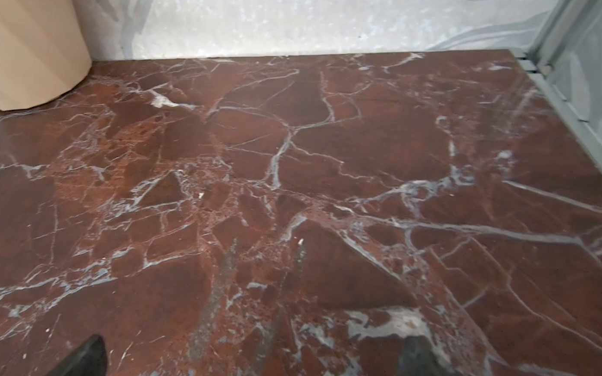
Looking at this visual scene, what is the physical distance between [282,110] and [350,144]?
0.090 m

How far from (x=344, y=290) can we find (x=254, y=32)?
369 mm

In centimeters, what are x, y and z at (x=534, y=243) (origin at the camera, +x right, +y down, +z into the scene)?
(16.9, 3.8, 25.3)

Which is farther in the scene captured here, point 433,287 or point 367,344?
point 433,287

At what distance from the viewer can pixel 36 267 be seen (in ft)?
0.706

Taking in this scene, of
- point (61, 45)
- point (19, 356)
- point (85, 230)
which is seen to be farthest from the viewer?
point (61, 45)

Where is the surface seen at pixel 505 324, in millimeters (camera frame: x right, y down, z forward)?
(128, 82, 216)

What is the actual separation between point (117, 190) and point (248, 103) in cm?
17.6

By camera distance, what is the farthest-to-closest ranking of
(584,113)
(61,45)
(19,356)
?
(584,113), (61,45), (19,356)

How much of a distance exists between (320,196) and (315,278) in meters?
0.073

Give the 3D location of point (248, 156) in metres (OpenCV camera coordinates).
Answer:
(-0.057, -0.030, 0.298)

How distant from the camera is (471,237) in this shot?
254 millimetres

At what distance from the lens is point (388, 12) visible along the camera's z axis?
41.4 centimetres

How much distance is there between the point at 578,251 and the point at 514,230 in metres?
0.038

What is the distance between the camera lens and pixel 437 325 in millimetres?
213

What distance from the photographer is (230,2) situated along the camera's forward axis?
0.400 meters

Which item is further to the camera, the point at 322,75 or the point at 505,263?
the point at 322,75

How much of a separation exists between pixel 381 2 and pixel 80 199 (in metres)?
0.427

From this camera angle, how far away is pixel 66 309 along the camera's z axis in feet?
0.650

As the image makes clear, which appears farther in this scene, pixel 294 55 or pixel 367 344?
pixel 294 55

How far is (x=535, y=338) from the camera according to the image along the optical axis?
0.212 meters

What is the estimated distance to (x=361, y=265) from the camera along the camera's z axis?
235mm

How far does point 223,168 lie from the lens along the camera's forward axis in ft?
0.946
